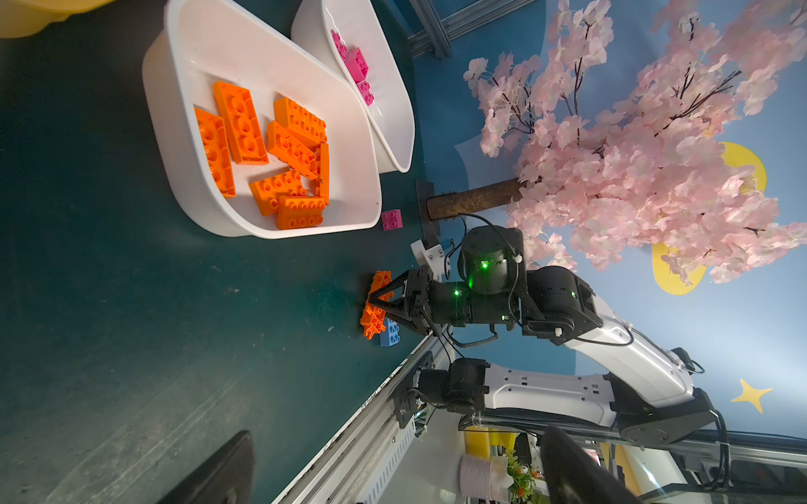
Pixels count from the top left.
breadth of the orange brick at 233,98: 0.032 m
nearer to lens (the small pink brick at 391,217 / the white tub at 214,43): the white tub
